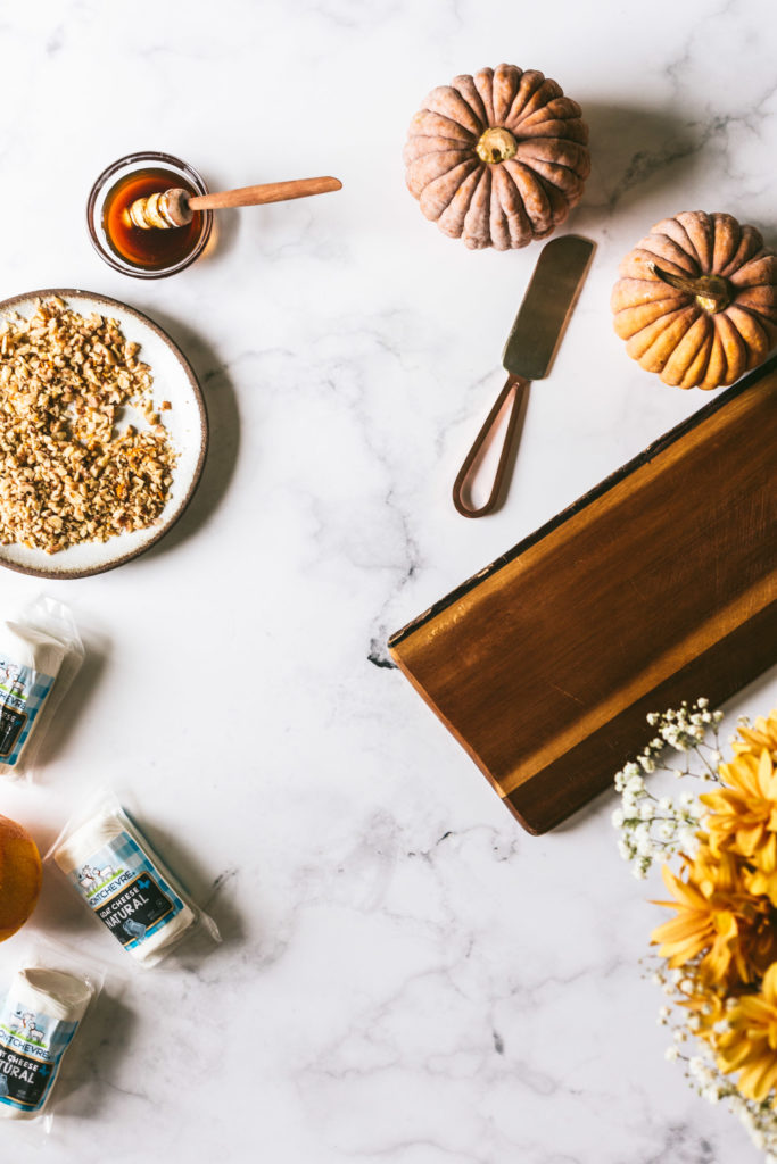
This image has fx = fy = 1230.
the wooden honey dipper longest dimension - 5.7 inches
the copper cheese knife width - 1.3 inches
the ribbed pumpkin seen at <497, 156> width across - 4.6 inches
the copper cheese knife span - 8.3 inches
